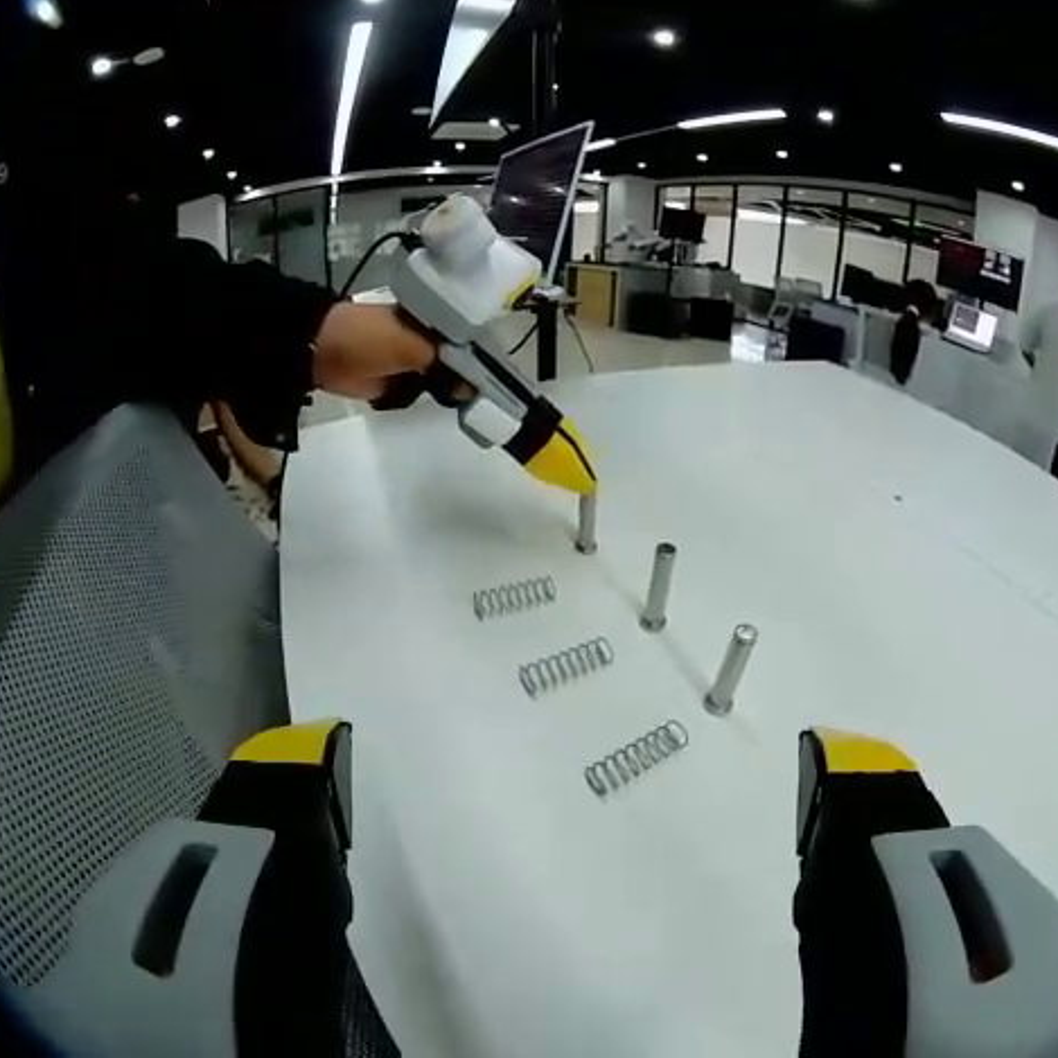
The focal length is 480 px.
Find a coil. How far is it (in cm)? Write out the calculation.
Location: (533, 594)
Edge pixels: (475, 606), (557, 587)
Size in the image = sqrt((557 - 475)**2 + (606 - 587)**2) = 84 px
True size ~ 5.5 cm
Depth = focal length * true size / size in the image = 480 * 5.5 / 84 = 31.4 cm
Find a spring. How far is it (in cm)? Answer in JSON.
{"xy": [664, 741], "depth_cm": 22.0}
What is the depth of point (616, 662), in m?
0.266
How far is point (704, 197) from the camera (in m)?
4.973
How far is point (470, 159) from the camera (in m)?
4.623
